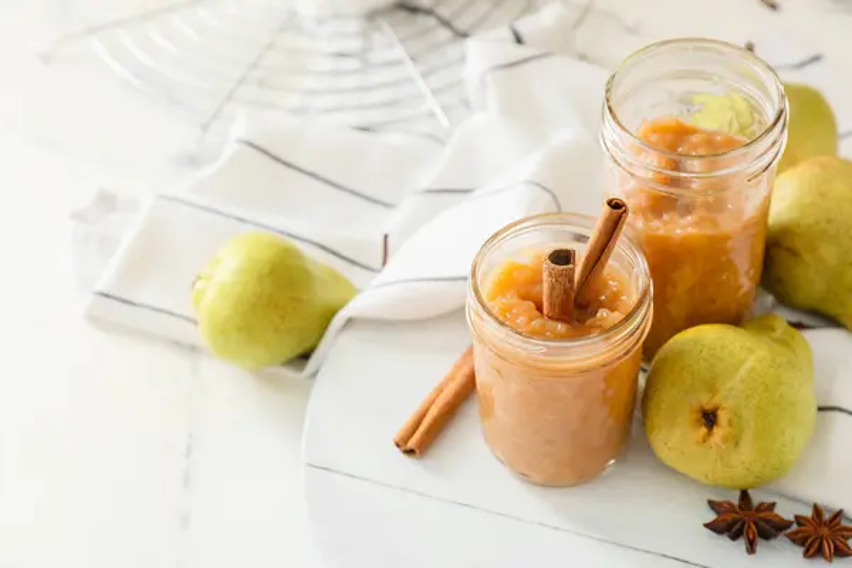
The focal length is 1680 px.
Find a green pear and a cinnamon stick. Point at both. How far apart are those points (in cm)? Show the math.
Green pear: pixel (732, 402), depth: about 65.5 cm
Cinnamon stick: pixel (438, 408), depth: about 71.3 cm
Gap in the image plane: about 11.4 cm
Depth gap = 71.3 - 65.5 = 5.8 cm
Total distance = sqrt(gap in the image plane^2 + depth gap^2) = sqrt(11.4^2 + 5.8^2) = 12.8 cm
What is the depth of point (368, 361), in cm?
73.9
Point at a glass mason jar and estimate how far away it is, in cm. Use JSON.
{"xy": [695, 172], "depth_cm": 65.8}
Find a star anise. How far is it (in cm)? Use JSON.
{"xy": [747, 520], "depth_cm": 66.5}
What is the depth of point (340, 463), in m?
0.705
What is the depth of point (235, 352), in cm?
75.2
